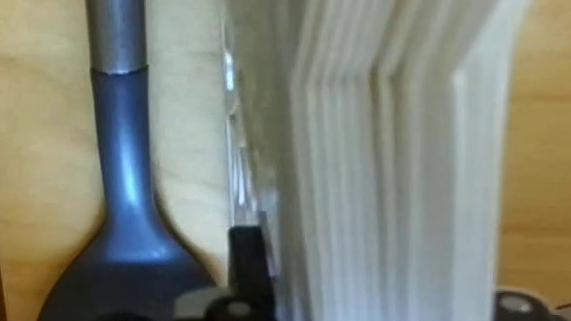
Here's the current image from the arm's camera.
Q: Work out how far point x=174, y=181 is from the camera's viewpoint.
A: 0.267m.
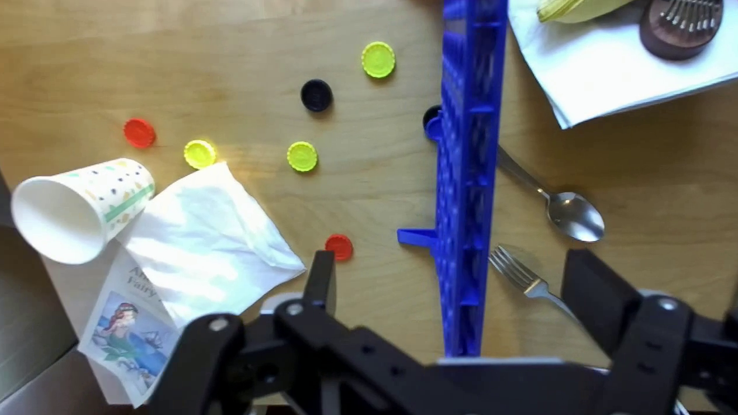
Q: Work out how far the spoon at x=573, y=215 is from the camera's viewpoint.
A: 0.461m.
